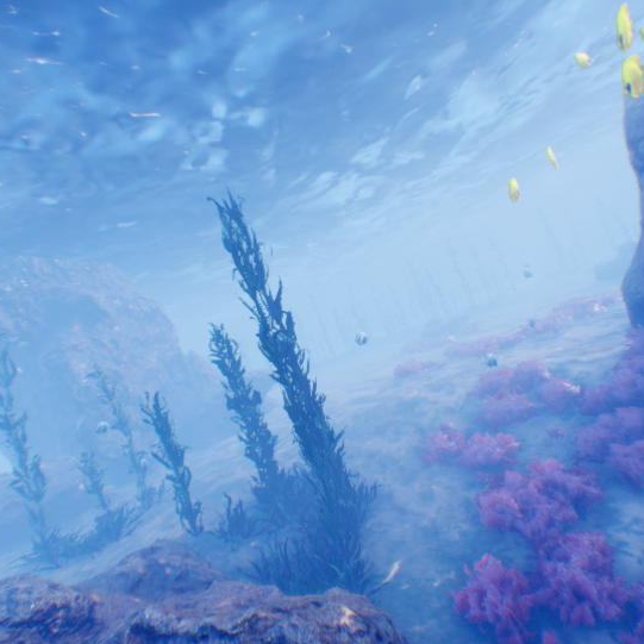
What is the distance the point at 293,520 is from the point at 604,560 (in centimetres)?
705

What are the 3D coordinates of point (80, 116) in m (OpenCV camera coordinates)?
(-7.58, -6.48, 11.72)

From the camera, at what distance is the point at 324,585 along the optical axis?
8.20m

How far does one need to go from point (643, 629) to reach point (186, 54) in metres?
15.8

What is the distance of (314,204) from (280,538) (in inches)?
886

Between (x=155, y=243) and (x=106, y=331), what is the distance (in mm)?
6370

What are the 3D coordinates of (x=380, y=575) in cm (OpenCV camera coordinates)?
(116, 502, 783)

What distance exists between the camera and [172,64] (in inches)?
433

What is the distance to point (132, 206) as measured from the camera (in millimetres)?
18464

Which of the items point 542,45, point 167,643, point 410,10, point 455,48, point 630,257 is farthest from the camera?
point 630,257

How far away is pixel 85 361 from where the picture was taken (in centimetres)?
1945

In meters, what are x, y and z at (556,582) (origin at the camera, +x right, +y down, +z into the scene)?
(3.80, 4.20, 6.34)

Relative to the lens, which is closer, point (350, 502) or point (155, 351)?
point (350, 502)

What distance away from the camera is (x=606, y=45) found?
19.3 m

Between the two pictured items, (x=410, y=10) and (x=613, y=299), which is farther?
(x=613, y=299)

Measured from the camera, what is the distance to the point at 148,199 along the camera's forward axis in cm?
1831

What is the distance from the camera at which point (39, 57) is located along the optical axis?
9.39 metres

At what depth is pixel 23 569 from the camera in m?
12.7

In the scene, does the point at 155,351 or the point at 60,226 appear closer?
the point at 60,226

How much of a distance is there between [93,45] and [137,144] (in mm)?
4600

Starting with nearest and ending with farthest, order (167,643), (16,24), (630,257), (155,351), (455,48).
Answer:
(167,643)
(16,24)
(455,48)
(155,351)
(630,257)

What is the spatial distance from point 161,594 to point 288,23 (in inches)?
568

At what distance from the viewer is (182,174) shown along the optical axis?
17171 millimetres
